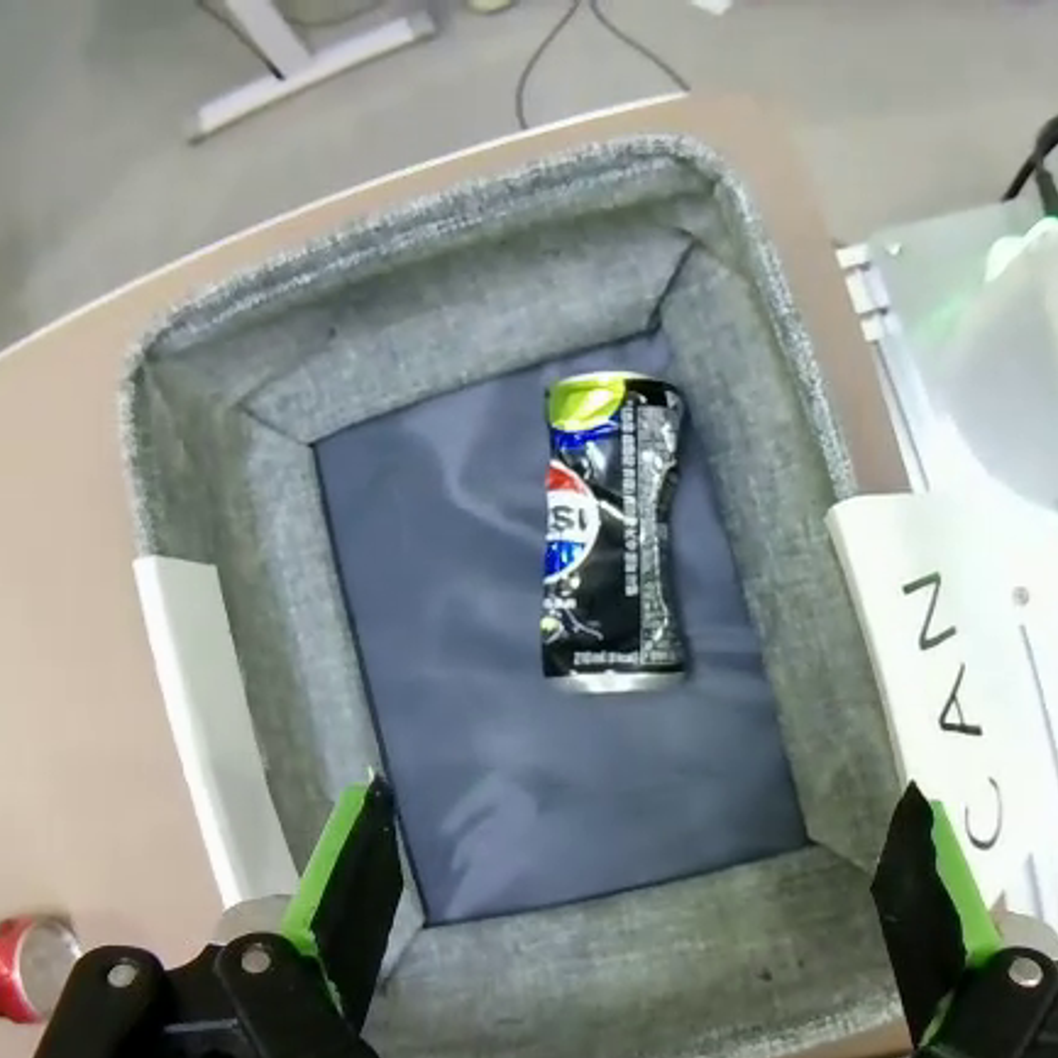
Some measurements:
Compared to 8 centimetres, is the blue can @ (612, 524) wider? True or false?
false
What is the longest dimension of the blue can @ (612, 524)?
10.8 centimetres
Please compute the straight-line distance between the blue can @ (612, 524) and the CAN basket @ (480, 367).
9.6 centimetres
